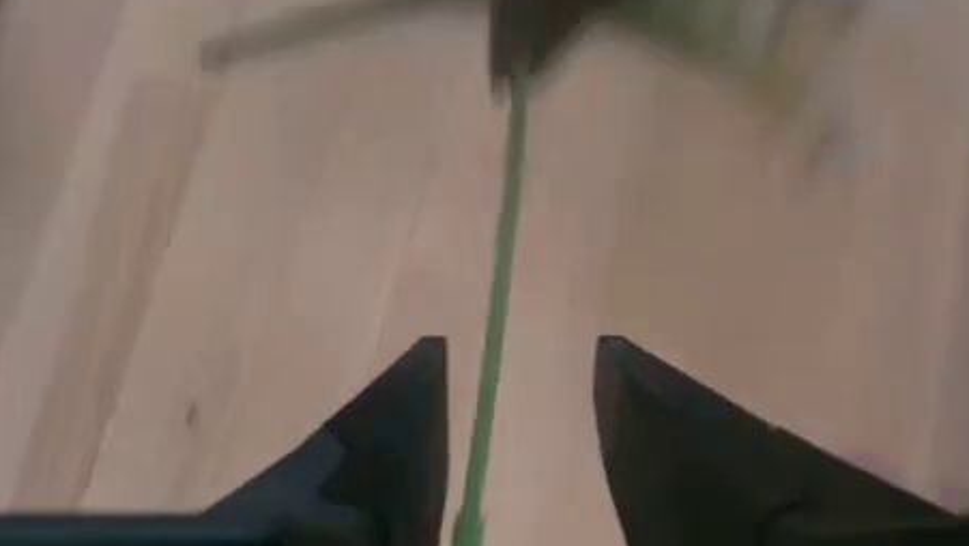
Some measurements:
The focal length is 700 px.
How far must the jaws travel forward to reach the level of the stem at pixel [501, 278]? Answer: Roughly 19 centimetres ahead of the tips.
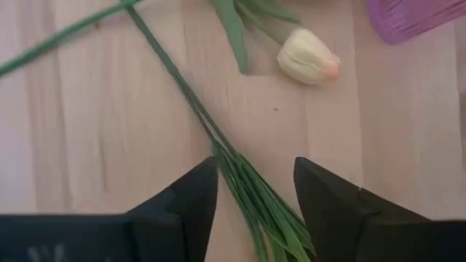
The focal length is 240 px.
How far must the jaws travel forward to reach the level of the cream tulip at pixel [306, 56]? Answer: Roughly 8 centimetres ahead of the tips.
